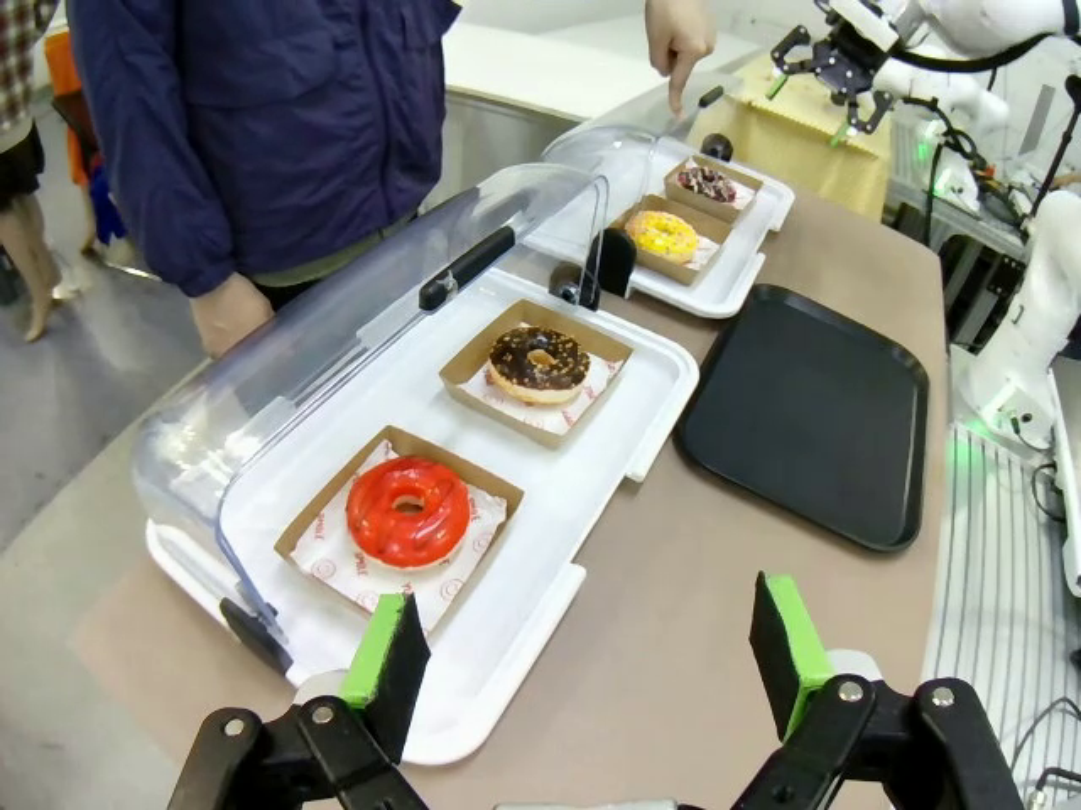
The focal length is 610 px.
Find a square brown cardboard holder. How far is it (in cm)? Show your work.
Location: (531, 313)
Opposite edges: (474, 338), (602, 403)
Apparent size = sqrt((602 - 474)^2 + (403 - 338)^2) = 144 px
True size ≈ 13.6 cm
Distance = focal length * true size / apparent size = 610 * 13.6 / 144 = 57.6 cm
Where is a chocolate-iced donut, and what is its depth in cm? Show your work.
Location: (537, 363)
Opposite edges: (494, 343), (580, 386)
Apparent size = sqrt((580 - 494)^2 + (386 - 343)^2) = 96 px
True size ≈ 9.0 cm
Distance = focal length * true size / apparent size = 610 * 9.0 / 96 = 57.2 cm
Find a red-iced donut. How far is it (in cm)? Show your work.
Location: (407, 507)
Opposite edges: (347, 513), (468, 513)
Apparent size = 468 - 347 = 121 px
True size ≈ 9.0 cm
Distance = focal length * true size / apparent size = 610 * 9.0 / 121 = 45.4 cm
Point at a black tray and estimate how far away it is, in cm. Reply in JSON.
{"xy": [804, 414], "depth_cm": 59.9}
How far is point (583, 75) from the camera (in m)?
1.328
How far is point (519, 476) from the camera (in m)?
0.501
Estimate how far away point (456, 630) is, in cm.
40.4
